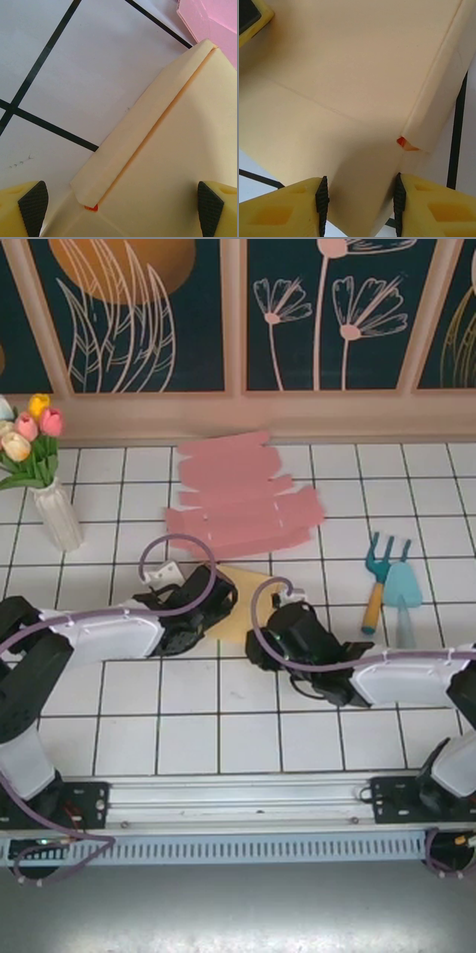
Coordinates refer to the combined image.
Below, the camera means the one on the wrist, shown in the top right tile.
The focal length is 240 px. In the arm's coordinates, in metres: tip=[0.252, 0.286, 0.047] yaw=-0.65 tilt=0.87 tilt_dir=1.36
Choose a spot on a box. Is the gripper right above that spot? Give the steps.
Box: pixel (354, 60)
Going straight down, the gripper lands at: (359, 189)
Offset right in the picture: about 0.001 m
Offset up in the picture: about 0.053 m
Picture right, in the arm's axes = (cos(yaw), sin(yaw)) = (cos(-0.65), sin(-0.65)) = (0.796, -0.605)
Picture up, in the arm's axes = (-sin(yaw), cos(yaw)) = (0.605, 0.796)
Move = offset right * picture right + offset up * picture up = 0.001 * (0.796, -0.605) + 0.053 * (0.605, 0.796) = (0.033, 0.042) m
Target = tip + move = (0.252, 0.286) + (0.033, 0.042) = (0.285, 0.328) m
Distance to move = sqrt(0.033^2 + 0.042^2) = 0.053 m
Lined up (within 0.02 m)? 0.053 >= 0.02, so no
